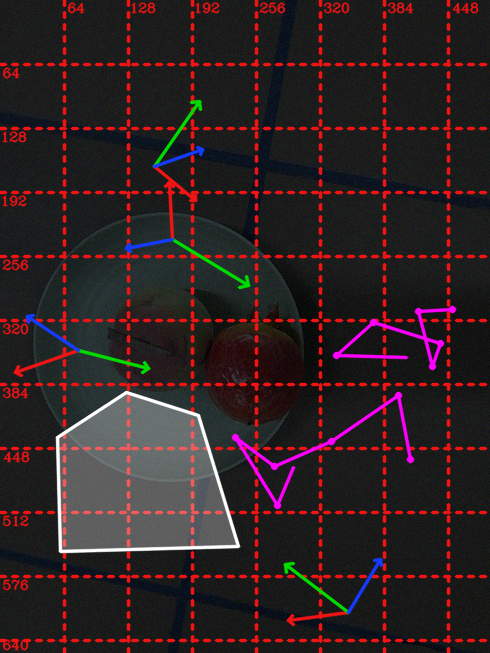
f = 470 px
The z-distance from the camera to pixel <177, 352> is 350 mm.
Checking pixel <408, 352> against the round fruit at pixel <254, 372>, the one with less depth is the round fruit at pixel <254, 372>.
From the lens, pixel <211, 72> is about 395 mm away.
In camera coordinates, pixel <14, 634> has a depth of 469 mm.
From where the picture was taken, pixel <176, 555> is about 450 mm away.
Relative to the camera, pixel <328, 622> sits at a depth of 449 mm.
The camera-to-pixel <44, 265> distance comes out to 422 mm.
